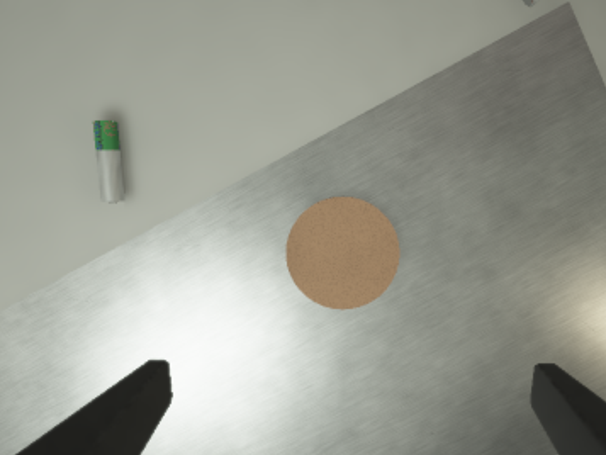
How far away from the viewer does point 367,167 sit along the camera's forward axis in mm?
425

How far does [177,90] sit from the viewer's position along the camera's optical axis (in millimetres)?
433

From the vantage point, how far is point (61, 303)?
454mm

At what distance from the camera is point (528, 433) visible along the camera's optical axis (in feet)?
1.426

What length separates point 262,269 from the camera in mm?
439

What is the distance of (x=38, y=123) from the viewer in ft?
1.455

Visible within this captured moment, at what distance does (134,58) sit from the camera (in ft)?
1.421

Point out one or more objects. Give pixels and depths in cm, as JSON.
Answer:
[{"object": "coaster", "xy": [342, 253], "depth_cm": 42.9}, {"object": "battery", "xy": [109, 162], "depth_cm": 42.4}]

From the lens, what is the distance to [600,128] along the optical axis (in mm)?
408

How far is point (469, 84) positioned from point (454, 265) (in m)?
0.155

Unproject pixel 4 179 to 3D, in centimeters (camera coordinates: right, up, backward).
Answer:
(-25.0, 3.9, -45.0)

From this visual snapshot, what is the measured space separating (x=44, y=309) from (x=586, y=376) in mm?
490

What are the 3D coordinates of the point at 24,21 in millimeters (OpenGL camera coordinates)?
(-222, 165, -437)
